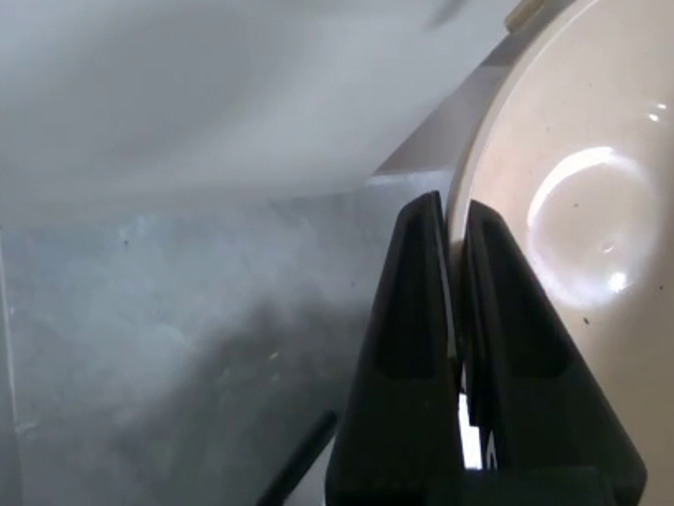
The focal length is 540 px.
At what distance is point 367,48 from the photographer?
328 millimetres

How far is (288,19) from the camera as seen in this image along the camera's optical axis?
28.1cm

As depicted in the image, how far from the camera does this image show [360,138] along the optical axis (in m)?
0.51

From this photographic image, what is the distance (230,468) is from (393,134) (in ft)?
1.65

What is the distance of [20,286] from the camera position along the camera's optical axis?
0.69 m

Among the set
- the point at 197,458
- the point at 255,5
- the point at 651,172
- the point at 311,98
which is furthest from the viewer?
the point at 197,458

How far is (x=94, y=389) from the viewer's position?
0.71 metres

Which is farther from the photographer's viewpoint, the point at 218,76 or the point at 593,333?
the point at 218,76

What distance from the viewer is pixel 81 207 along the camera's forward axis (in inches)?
23.39

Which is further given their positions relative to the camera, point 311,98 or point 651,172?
point 311,98

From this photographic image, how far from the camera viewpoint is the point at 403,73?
1.230ft

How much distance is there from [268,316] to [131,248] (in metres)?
0.20

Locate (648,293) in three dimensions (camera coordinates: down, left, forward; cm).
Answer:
(1.3, -9.8, 15.8)

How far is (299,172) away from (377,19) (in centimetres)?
32.1

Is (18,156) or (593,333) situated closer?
(593,333)

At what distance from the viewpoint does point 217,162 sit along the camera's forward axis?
517 mm

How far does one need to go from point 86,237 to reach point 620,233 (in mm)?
681

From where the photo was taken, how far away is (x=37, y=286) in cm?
69.4

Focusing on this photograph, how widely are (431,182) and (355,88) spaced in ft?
1.66

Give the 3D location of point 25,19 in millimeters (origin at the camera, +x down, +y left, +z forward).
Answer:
(-103, 135, 253)

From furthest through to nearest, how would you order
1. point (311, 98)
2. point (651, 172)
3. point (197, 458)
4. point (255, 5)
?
point (197, 458) → point (311, 98) → point (255, 5) → point (651, 172)

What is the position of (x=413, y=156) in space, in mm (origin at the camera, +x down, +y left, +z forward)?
(-134, -107, 736)

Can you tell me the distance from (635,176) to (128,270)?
673mm
